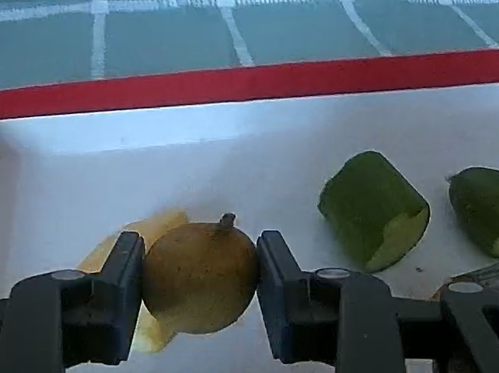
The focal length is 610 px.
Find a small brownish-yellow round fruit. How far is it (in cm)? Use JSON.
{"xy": [203, 269], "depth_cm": 12.8}
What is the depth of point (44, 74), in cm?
34.2
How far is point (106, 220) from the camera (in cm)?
23.6
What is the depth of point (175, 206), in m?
0.24
